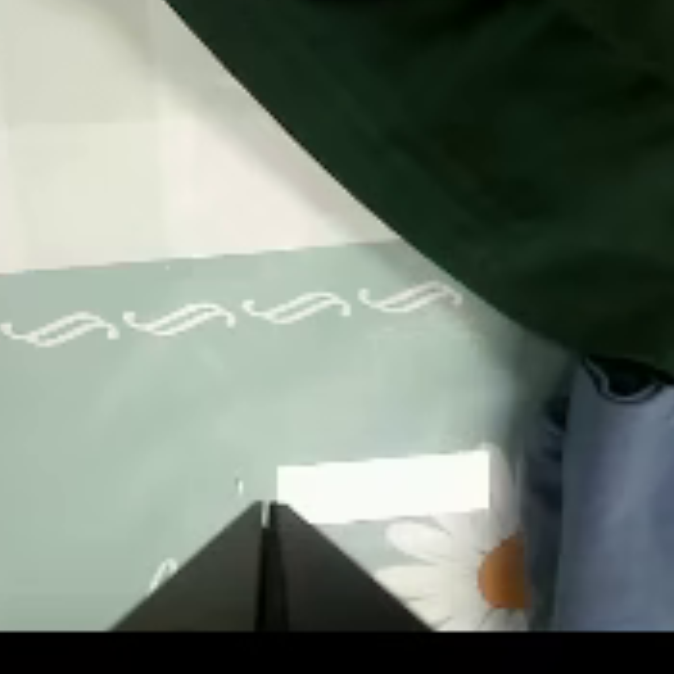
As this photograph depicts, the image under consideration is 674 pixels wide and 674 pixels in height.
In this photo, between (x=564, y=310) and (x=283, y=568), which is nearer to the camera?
(x=283, y=568)

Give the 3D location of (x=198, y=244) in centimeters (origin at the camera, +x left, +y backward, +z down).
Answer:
(4.3, -27.5, -2.9)

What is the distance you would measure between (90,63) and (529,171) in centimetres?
14.0

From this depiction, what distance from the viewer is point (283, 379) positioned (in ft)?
1.000

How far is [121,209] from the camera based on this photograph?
0.864 feet

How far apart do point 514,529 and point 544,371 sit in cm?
6.8

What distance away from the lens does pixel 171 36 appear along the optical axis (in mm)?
247

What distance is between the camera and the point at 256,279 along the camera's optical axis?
0.285m

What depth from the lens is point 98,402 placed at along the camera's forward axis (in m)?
0.289

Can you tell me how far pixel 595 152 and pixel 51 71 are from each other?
0.556ft

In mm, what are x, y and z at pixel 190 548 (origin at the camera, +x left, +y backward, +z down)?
(54, -324, 79)

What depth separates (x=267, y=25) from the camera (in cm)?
25.3

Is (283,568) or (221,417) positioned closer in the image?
(283,568)

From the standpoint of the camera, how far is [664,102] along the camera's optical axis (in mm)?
292

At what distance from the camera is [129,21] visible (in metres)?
0.241

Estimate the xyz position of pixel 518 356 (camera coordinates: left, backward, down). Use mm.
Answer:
(-64, -323, 7)

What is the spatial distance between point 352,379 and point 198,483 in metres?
0.067

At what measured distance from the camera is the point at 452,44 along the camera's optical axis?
269 millimetres

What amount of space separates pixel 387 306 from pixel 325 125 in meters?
0.066
